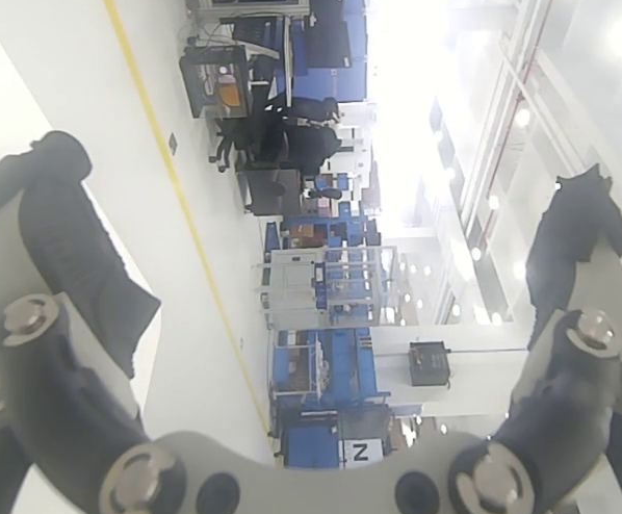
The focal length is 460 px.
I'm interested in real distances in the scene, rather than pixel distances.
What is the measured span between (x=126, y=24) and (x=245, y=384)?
371.2 cm

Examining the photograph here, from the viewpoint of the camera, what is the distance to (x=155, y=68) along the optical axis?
2604mm

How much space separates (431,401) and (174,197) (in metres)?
4.458

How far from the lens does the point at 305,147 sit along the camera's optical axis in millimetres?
4432

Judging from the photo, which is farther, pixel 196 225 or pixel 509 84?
pixel 509 84

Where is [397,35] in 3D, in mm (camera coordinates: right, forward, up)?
(969, 4695, 2465)

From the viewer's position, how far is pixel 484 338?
6.346 meters

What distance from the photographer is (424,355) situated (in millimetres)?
6144

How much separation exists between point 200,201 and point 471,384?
4.372 m

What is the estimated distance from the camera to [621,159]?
4488mm

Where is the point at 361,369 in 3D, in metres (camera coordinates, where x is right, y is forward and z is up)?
(0.650, 6.105, -1.292)

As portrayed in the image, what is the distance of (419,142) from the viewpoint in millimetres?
5625

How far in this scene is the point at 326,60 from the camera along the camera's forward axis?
3168mm

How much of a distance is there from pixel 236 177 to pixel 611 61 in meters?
3.923

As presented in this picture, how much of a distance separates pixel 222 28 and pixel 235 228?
1918mm

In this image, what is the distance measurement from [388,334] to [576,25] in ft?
14.077

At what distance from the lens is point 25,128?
0.512 metres

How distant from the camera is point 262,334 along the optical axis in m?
5.924

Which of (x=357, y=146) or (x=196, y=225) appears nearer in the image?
(x=196, y=225)

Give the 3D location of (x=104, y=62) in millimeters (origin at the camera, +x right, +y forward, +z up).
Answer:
(-956, 2060, 918)
